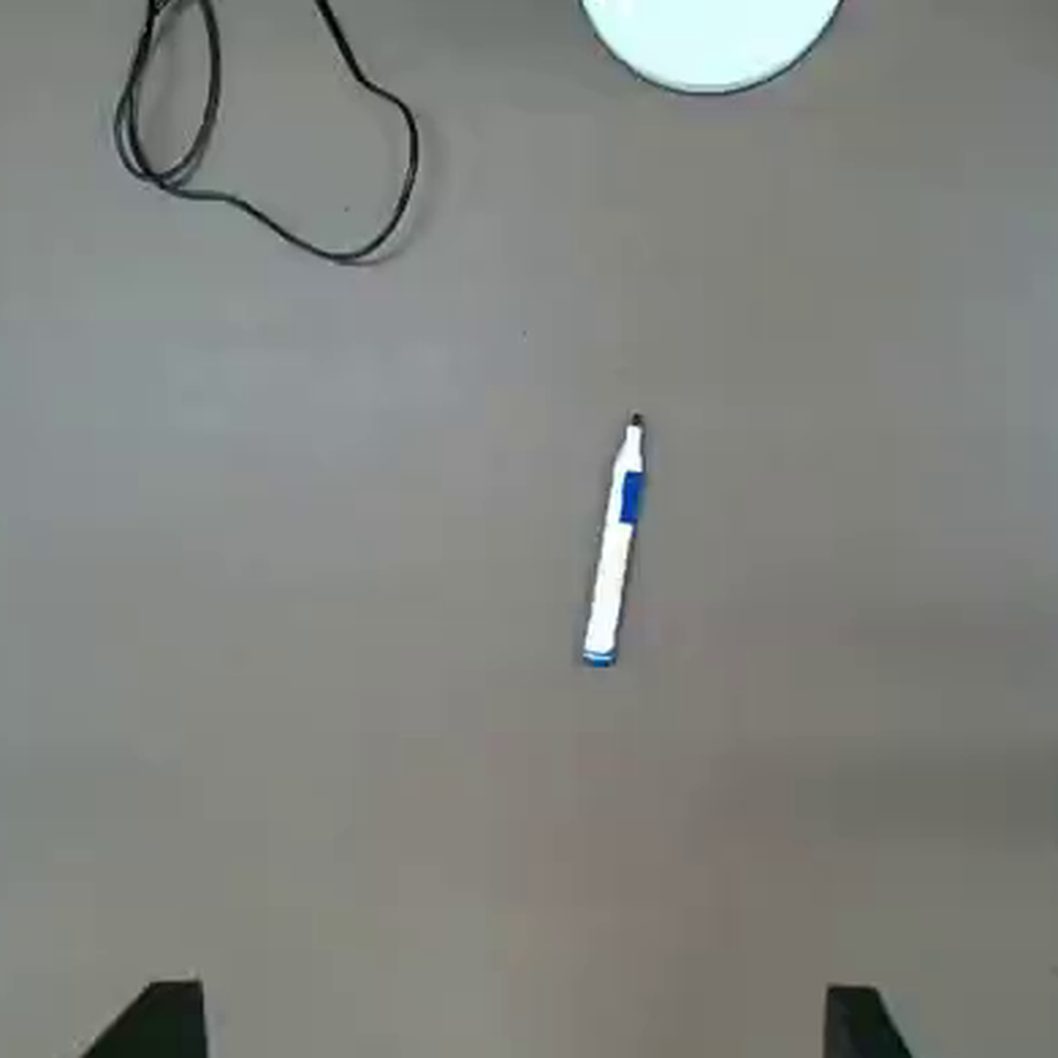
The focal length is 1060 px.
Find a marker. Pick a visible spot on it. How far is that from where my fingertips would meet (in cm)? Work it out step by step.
Where the fingertips would meet: pixel (521, 1002), depth ~ 15.6 cm
Marker: pixel (614, 546), depth ~ 56.8 cm
Forward = object depth - fingertip depth = 56.8 - 15.6 = 41.2 cm
Right of the fingertips ~ 2.8 cm
Down from the fingertips ~ -11.2 cm
Distance = sqrt(forward**2 + right**2 + down**2) = sqrt(41.2**2 + 2.8**2 + (-11.2)**2) = 42.8 cm
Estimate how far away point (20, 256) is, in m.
0.574
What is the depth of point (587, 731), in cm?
59.2
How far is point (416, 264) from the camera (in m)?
0.560
